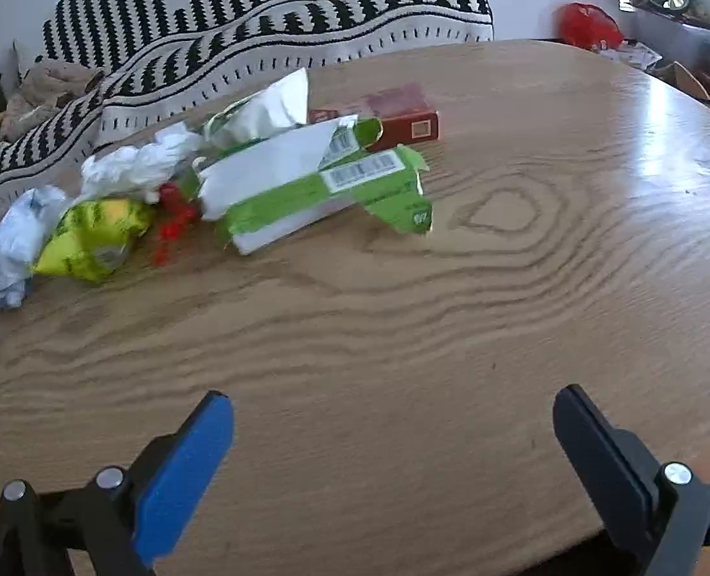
Compare the depth of pixel column 299, row 197 and pixel column 702, row 123; which is closer to the camera?
Answer: pixel column 299, row 197
Compare the depth of pixel column 574, row 87 and pixel column 583, row 207; which is closer to the camera?
Answer: pixel column 583, row 207
Compare the depth of pixel column 703, row 188 and pixel column 603, row 107; which is closer to the camera?
Answer: pixel column 703, row 188
Along the viewing direction, how far away is pixel column 562, row 119 in meters? No need to be exact.
Answer: around 0.26m
What's the as-the-crow-flies distance from pixel column 299, row 197 to pixel column 574, row 87 in meters? No need to be exact.
Answer: around 0.30m
Kindly provide the distance between pixel column 583, row 207 and pixel column 703, row 188. I need it in meters. No need to be exact.
Answer: around 0.10m
